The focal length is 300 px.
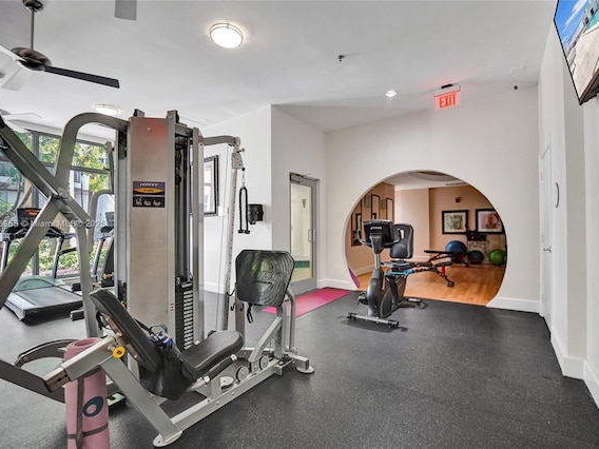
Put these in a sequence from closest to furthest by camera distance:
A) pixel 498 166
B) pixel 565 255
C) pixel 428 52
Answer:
1. pixel 565 255
2. pixel 428 52
3. pixel 498 166

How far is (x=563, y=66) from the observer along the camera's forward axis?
7.59 feet

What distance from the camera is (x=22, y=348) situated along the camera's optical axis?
3.16m

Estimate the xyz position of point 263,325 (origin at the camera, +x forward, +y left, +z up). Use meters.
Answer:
(3.68, 0.44, -1.23)

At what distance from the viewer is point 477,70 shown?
139 inches

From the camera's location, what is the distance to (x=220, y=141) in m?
2.54

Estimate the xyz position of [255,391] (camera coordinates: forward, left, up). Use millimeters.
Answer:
(2213, 318, -1226)

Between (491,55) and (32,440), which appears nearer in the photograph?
(32,440)

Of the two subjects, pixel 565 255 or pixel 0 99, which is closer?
pixel 565 255

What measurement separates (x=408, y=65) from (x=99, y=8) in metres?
3.04

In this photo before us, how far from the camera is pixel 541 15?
8.41ft

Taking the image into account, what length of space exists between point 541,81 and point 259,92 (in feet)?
11.5

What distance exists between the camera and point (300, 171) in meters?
5.25

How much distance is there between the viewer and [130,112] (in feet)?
16.8

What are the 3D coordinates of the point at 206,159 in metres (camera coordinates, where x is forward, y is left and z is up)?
(5.66, 1.73, 1.21)

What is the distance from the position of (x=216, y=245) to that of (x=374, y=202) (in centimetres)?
438

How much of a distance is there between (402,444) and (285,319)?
117cm

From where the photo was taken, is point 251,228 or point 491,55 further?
point 251,228

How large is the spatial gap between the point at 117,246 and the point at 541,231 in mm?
4650

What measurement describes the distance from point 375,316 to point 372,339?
589mm

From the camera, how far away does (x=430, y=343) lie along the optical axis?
119 inches

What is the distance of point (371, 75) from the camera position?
3658 mm

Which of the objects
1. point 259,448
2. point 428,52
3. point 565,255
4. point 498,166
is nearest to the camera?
point 259,448
